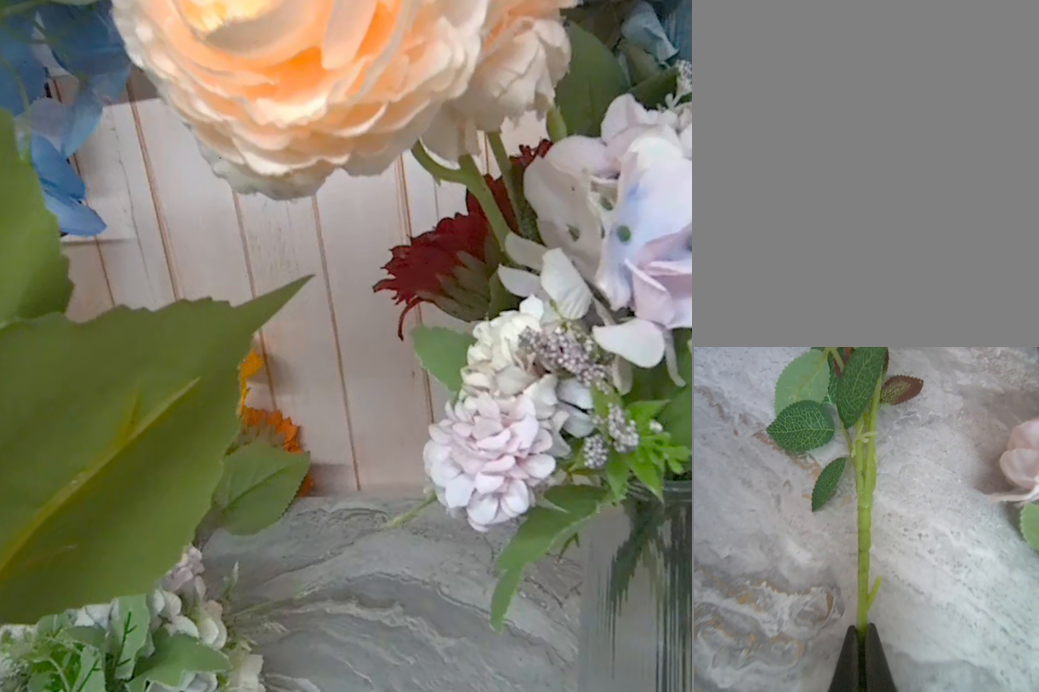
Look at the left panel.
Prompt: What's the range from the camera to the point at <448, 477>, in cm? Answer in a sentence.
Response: Along the camera's viewing axis, the point at <448, 477> is 20.0 cm out.

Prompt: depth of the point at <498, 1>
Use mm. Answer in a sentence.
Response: Relative to the camera, the point at <498, 1> sits at a depth of 161 mm.

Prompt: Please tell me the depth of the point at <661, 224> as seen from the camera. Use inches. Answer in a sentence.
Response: Looking through the camera, the point at <661, 224> is about 7.3 in away.

